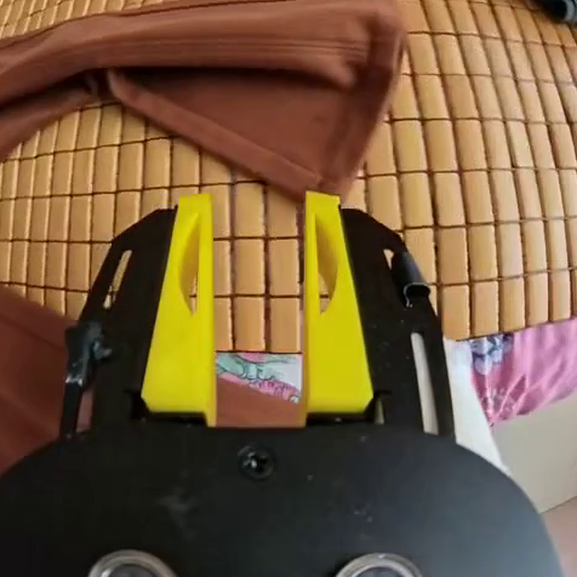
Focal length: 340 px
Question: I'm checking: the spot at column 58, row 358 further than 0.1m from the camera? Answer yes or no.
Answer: Yes

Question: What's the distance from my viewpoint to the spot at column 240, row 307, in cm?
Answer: Approximately 23.2cm

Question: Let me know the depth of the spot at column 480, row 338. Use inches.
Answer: Approximately 8.9in

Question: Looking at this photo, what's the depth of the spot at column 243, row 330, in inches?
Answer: Approximately 9.2in

